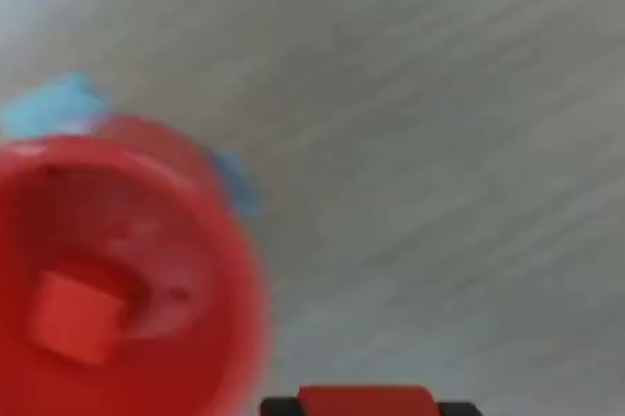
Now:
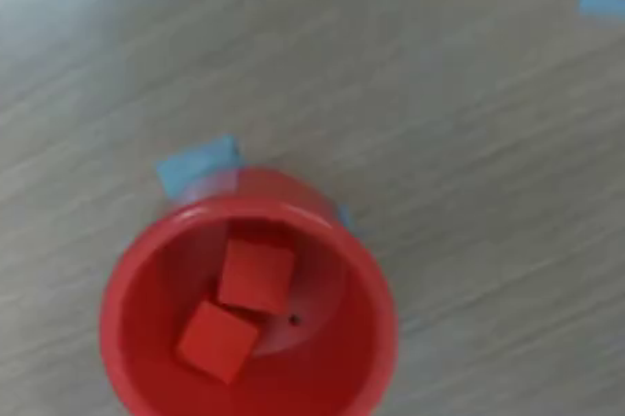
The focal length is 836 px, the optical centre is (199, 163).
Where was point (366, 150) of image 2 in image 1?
[241, 78]
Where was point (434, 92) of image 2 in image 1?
[314, 3]
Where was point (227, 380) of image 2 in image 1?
[88, 362]
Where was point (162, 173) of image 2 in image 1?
[7, 121]
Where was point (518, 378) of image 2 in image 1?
[442, 336]
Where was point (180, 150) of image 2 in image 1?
[25, 92]
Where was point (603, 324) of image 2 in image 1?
[536, 267]
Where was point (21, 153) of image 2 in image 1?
out of view
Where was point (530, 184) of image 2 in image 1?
[436, 106]
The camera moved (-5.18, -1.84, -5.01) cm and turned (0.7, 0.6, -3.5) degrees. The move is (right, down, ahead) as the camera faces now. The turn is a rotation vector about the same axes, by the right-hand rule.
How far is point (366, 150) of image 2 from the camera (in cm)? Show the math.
Match in image 1: (241, 78)
Lens distortion: small
With the camera's turn undone = (241, 78) rotated by (-0.7, -0.6, 3.5) degrees = (237, 91)
Disparity in x = 237 − 366 = -129 px
Pixels from centre = 237 − 199 = 38 px
Depth = (focal length × move right − pixels from centre × move ahead) / disparity = (836 × (-5.18) − 38 × (-5.01)) / (-129) = (-4330.48 − (-190.38)) / (-129) = -4140.1 / (-129) = 32.1 cm
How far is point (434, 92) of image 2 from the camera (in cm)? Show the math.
Match in image 1: (314, 3)
Lens distortion: small
With the camera's turn undone = (314, 3) rotated by (-0.7, -0.6, 3.5) degrees = (314, 21)
Disparity in x = 314 − 434 = -120 px
Pixels from centre = 314 − 199 = 115 px
Depth = (focal length × move right − pixels from centre × move ahead) / disparity = (836 × (-5.18) − 115 × (-5.01)) / (-120) = (-4330.48 − (-576.15)) / (-120) = -3754.33 / (-120) = 31.3 cm
